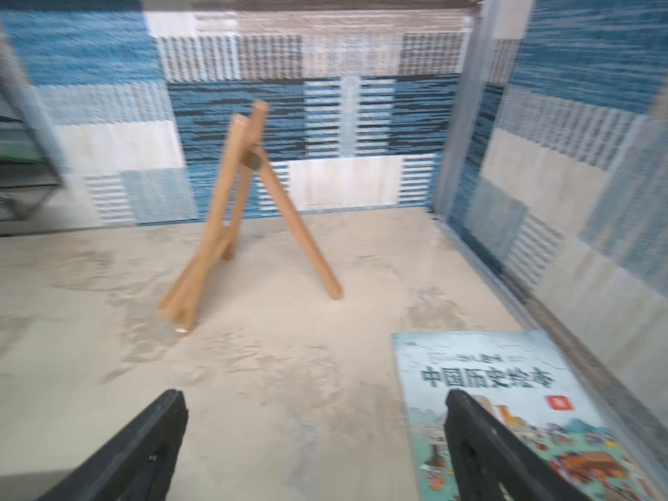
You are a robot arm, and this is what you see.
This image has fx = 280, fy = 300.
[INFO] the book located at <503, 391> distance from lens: 32.6 centimeters
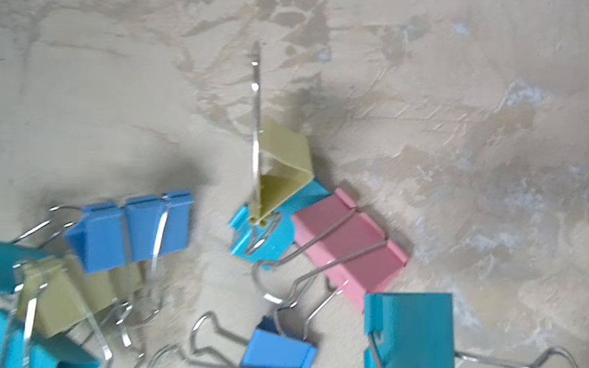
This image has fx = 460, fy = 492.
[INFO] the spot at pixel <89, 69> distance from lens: 34.2 centimeters
